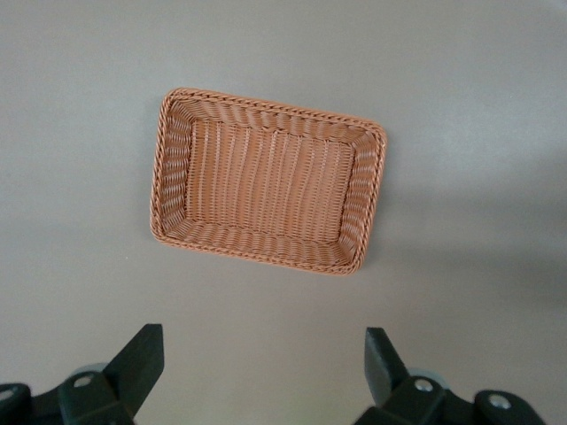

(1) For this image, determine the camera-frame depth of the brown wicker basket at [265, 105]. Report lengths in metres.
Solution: 0.512
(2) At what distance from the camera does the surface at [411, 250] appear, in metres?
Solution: 0.601
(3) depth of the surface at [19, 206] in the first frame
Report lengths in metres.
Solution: 0.607
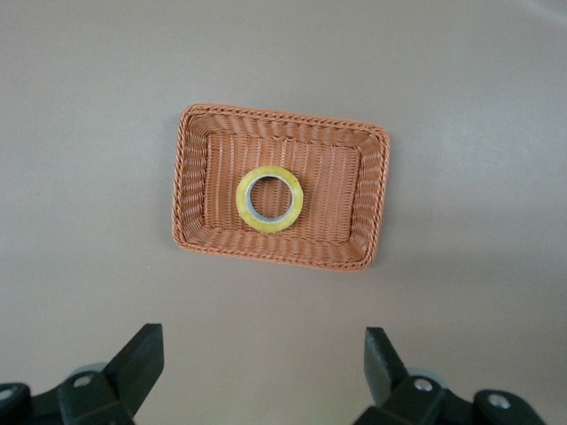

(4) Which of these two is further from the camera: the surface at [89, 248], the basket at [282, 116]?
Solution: surface at [89, 248]
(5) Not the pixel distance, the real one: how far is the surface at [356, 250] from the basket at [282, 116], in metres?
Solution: 0.260
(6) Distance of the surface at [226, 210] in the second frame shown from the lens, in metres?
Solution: 0.632
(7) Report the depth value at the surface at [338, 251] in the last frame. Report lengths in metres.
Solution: 0.612
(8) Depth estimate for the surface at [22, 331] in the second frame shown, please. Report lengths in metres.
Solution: 0.675
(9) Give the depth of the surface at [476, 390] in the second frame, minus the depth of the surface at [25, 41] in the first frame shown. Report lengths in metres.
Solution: 0.097
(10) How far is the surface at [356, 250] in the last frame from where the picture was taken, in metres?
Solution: 0.602
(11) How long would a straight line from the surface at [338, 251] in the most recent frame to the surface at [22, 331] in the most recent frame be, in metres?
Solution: 0.642
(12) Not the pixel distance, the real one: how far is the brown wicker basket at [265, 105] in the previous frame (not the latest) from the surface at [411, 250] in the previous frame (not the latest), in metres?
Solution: 0.348
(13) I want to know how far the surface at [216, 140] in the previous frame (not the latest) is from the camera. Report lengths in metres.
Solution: 0.576
